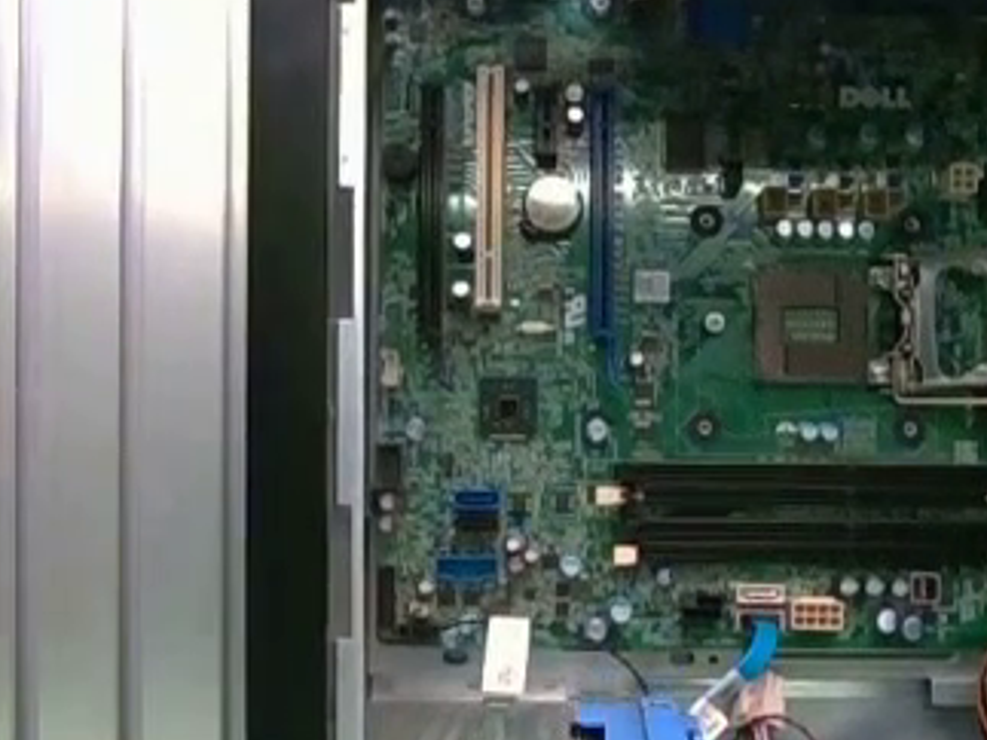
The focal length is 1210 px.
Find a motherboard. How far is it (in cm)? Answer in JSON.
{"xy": [734, 328], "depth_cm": 43.7}
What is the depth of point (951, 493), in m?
0.433
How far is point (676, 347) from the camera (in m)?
0.437
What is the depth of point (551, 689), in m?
0.441
